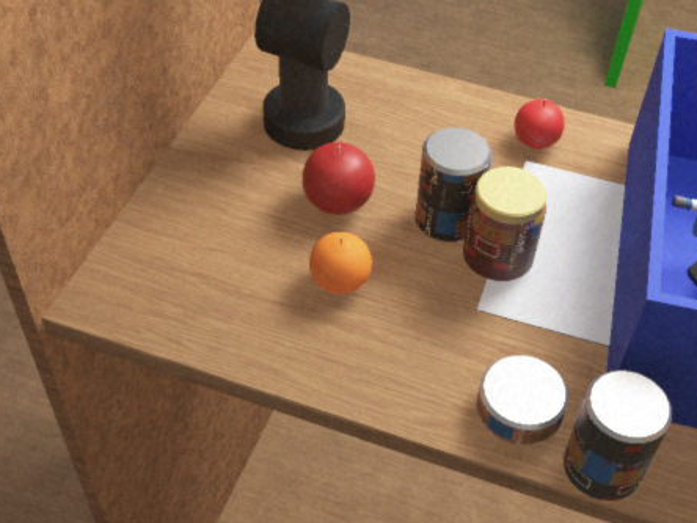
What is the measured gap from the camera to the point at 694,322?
0.843 m

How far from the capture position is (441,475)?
1.946 meters

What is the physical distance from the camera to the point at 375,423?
947mm

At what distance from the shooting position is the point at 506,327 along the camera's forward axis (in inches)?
40.47

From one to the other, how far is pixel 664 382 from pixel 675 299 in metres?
0.111

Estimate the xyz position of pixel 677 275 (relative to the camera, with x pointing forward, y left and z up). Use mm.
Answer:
(1077, -361, -15)

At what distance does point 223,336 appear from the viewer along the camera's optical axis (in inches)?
39.81

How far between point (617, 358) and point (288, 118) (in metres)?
0.489

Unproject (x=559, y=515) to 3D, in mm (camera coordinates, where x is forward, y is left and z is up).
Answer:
(1893, -409, -492)

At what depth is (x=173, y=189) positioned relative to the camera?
3.774ft

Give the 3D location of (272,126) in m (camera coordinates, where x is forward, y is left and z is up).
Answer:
(1.187, 0.091, 0.161)

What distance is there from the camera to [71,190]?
1007 millimetres

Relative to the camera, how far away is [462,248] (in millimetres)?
1100

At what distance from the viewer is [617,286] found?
1044mm
